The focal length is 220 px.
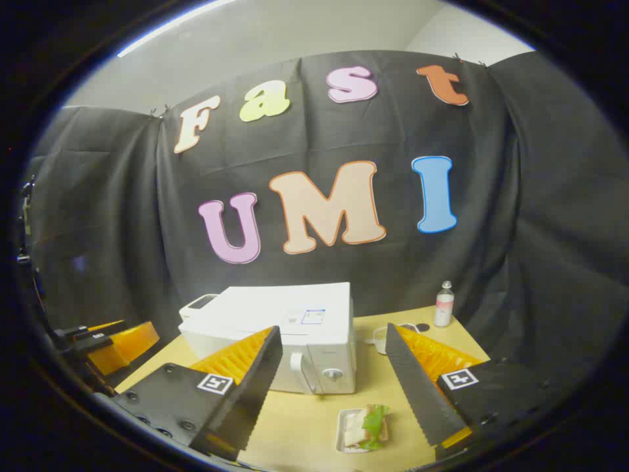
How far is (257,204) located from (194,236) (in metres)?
0.394

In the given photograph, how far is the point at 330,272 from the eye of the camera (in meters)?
0.759

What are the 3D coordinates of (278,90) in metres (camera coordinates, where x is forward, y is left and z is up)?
(0.646, 0.161, 0.674)

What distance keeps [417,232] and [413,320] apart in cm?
37.4

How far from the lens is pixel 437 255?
0.680m

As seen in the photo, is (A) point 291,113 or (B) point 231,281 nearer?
(A) point 291,113

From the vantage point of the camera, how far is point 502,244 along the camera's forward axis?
606mm

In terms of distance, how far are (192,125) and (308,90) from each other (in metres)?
0.562

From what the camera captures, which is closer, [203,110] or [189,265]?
[203,110]

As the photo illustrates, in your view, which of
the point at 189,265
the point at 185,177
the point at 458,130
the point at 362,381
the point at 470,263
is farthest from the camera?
the point at 189,265

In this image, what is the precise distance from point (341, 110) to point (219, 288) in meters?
1.005

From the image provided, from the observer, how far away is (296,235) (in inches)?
29.56

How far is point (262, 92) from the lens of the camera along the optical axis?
65.4 centimetres

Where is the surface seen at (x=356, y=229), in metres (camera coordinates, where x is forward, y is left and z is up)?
(0.707, -0.142, 0.025)

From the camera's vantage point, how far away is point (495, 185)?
554mm

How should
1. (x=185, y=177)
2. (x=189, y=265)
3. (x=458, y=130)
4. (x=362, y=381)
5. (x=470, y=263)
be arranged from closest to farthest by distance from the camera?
(x=362, y=381) → (x=458, y=130) → (x=470, y=263) → (x=185, y=177) → (x=189, y=265)

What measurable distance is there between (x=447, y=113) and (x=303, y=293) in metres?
0.899

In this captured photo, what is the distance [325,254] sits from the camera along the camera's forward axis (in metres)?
0.747

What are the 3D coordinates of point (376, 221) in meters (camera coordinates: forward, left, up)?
(0.689, -0.210, 0.058)

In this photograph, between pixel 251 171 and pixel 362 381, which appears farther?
pixel 251 171

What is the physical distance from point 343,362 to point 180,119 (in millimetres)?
1305

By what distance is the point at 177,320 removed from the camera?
0.959m

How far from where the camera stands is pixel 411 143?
605 mm
